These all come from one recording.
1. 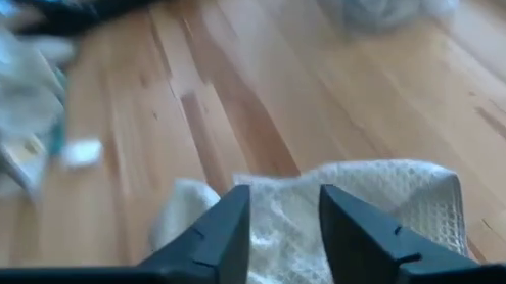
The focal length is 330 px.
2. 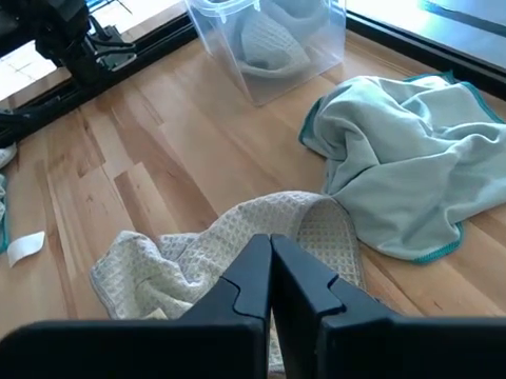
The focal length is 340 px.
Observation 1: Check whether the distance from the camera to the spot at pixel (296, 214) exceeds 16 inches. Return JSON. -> {"estimate": false}
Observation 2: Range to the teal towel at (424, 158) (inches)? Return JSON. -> {"estimate_in": 11.1}
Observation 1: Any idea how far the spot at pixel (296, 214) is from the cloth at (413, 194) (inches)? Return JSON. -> {"estimate_in": 3.5}
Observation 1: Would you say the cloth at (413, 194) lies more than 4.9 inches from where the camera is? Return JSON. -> {"estimate": true}
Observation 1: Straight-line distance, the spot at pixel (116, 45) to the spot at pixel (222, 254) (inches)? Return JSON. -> {"estimate_in": 20.1}
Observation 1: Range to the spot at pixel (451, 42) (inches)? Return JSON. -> {"estimate_in": 14.4}
